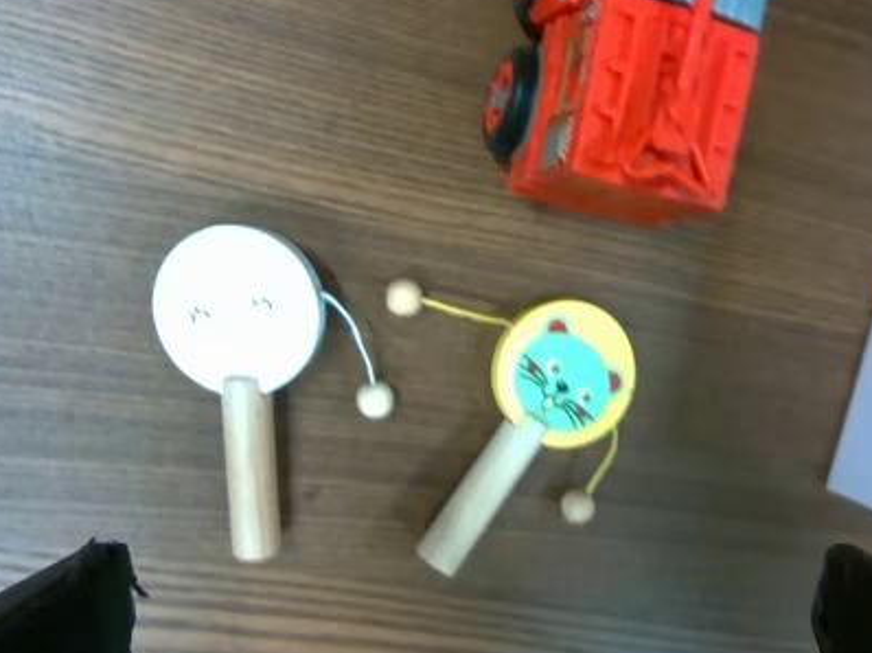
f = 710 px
Within the frame, could more equal-width items be lined up side by side to the left of the red toy truck than to its right?
Answer: Yes.
With scissors working up from the picture's bottom, which of the yellow cat-face rattle drum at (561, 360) or the red toy truck do they reach first?
Answer: The yellow cat-face rattle drum.
